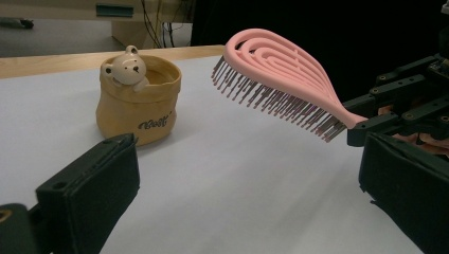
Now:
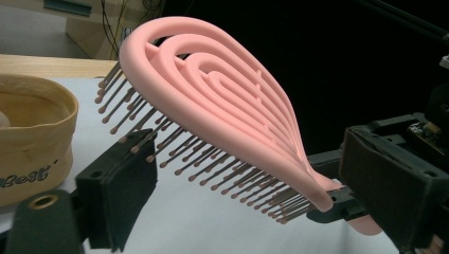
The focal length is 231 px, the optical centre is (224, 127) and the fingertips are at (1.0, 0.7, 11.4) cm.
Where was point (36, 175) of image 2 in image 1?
[161, 121]
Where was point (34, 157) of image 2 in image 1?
[161, 107]
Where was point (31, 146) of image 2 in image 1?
[160, 98]
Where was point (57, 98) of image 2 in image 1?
[163, 69]
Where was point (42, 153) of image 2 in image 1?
[165, 105]
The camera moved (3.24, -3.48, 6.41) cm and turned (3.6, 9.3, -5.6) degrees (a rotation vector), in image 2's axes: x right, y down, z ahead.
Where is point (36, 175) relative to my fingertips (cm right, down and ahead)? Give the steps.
Same point in image 1: (161, 121)
Lens distortion: small
With the camera's turn undone = (161, 121) rotated by (-3.6, -9.3, 5.6) degrees = (119, 127)
Disparity in x = 119 − 36 = 83 px
Pixels from centre = 119 − 224 = -105 px
Depth = (focal length × move right − pixels from centre × move ahead) ÷ disparity = (231 × 3.24 − (-105) × 6.41) ÷ 83 = (748.44 − (-673.05)) ÷ 83 = 1421.49 ÷ 83 = 17.1 cm
Right of the camera ≈ -14.1 cm
Down from the camera ≈ 3.6 cm
From the fingertips = (right, down, depth) − fingertips = (-14.1, 3.6, 17.1) − (1.0, 0.7, 11.4) = (-15.1, 2.9, 5.7) cm
Between the fingers? no
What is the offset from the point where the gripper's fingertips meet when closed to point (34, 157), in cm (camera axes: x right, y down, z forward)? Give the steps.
Same point in image 1: (161, 107)
Lens distortion: small
With the camera's turn undone = (161, 107) rotated by (-3.6, -9.3, 5.6) degrees = (121, 113)
Disparity in x = 121 − 34 = 87 px
Pixels from centre = 121 − 224 = -103 px
Depth = (focal length × move right − pixels from centre × move ahead) ÷ disparity = (231 × 3.24 − (-103) × 6.41) ÷ 87 = (748.44 − (-660.23)) ÷ 87 = 1408.67 ÷ 87 = 16.2 cm
Right of the camera ≈ -13.5 cm
Down from the camera ≈ 2.1 cm
From the fingertips = (right, down, depth) − fingertips = (-13.5, 2.1, 16.2) − (1.0, 0.7, 11.4) = (-14.5, 1.4, 4.8) cm
Between the fingers? no
